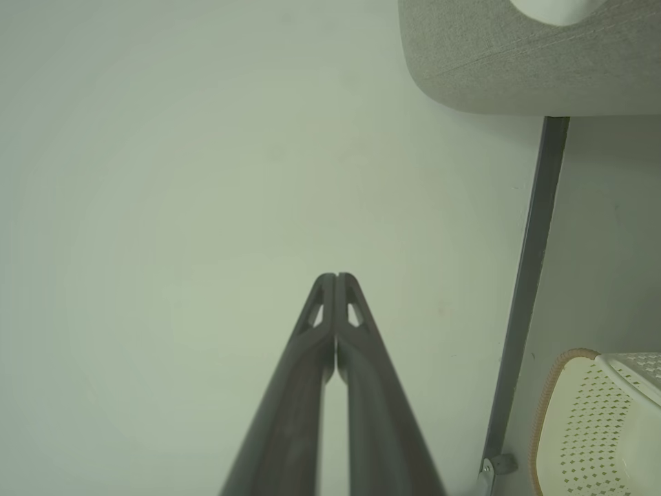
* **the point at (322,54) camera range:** 0.510 meters.
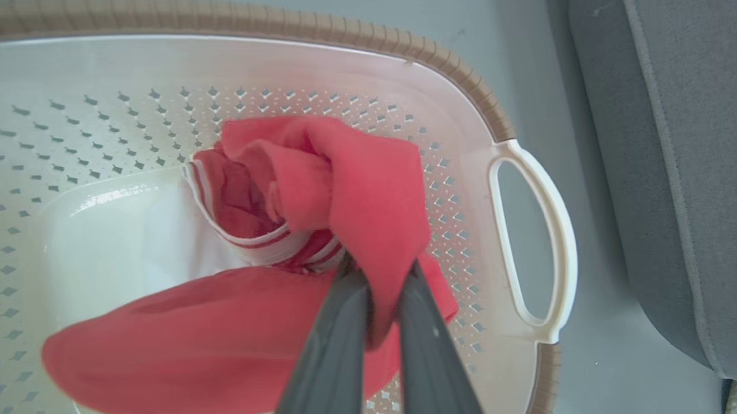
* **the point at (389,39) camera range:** 0.161 meters.
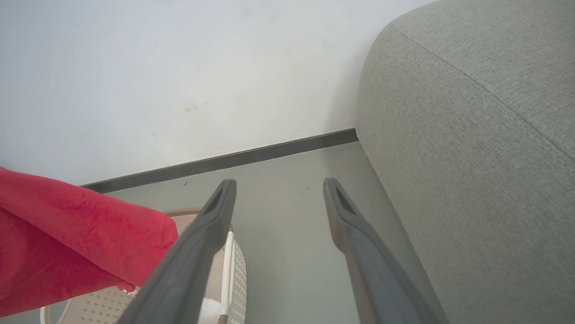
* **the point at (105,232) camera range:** 0.230 meters.
